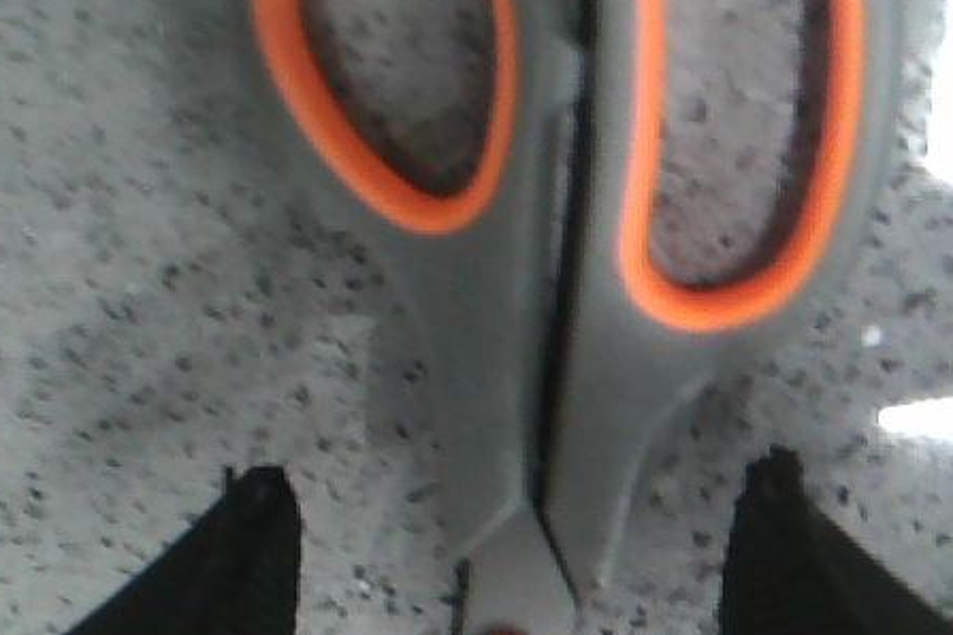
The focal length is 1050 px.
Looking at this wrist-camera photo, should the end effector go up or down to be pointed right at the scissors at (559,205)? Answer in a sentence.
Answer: As shown by the wrist cam, the gripper reaches the scissors at (559,205) in aim by moving up.
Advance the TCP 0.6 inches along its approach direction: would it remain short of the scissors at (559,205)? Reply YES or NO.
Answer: YES.
